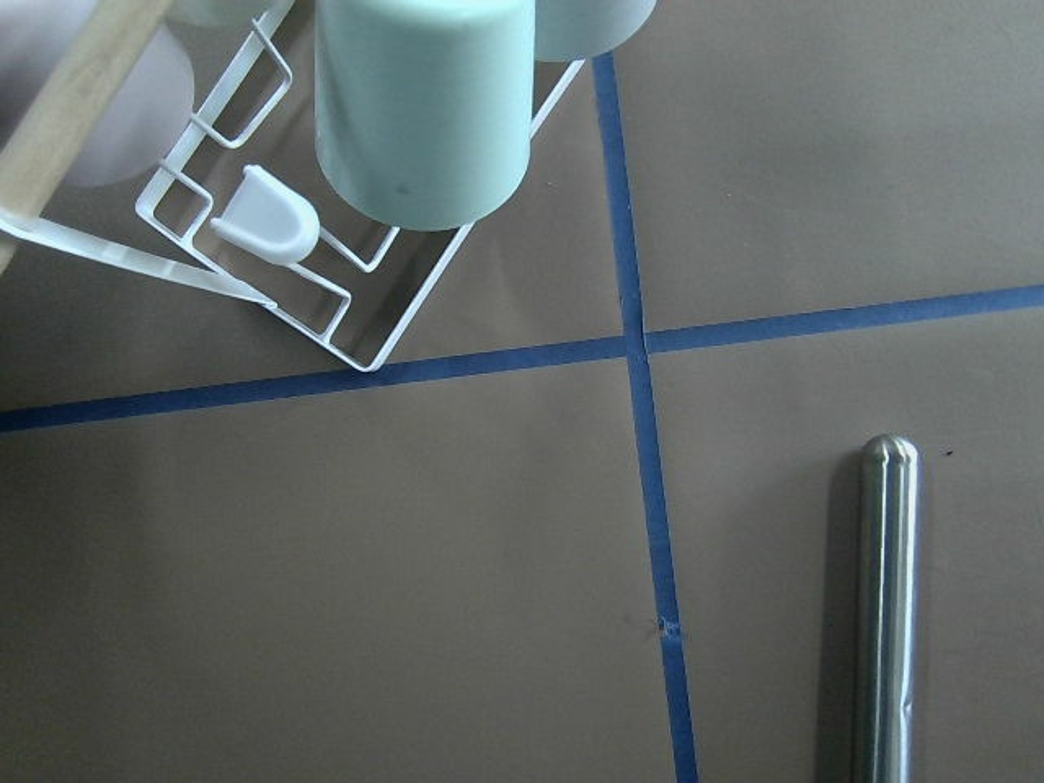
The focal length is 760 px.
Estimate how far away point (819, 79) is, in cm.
34.3
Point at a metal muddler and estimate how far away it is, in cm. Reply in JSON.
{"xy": [889, 457], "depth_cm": 33.5}
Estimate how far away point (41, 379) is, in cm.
35.8
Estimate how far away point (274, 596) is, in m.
0.358
